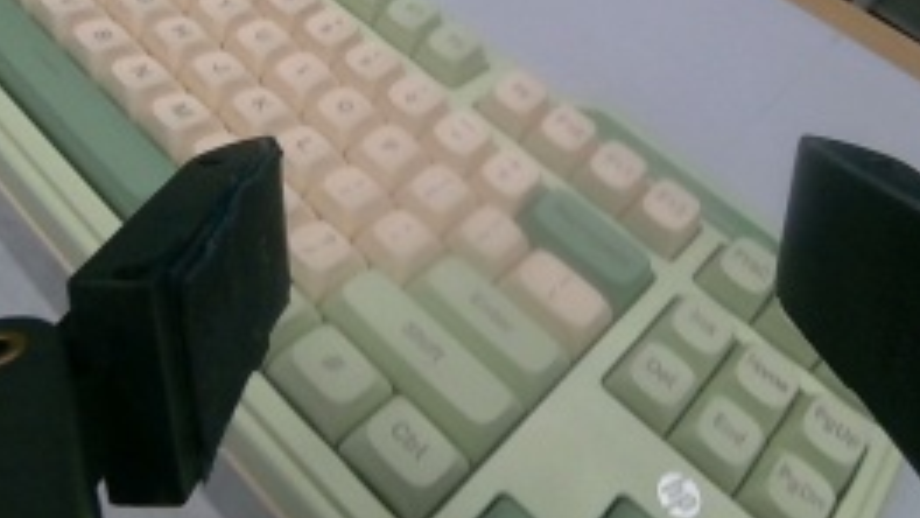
Operator: Could the gripper sweep through the whole left half of the photo and hit the spacebar?
Robot: yes
Operator: If the spacebar tows the Ctrl key located at (411, 467) behind it, which way is the pair heading in the image, left or right?
Robot: left
Operator: Picture a shutter sliding down over the image from the top. Which gets covered first: the Ctrl key located at (411, 467) or the spacebar?
Robot: the spacebar
Operator: If you scatter-plot the objects' pixel coordinates on matplotlib's default y-up axes without inverting them, which of the Ctrl key located at (411, 467) or the spacebar is plotted higher?
Robot: the Ctrl key
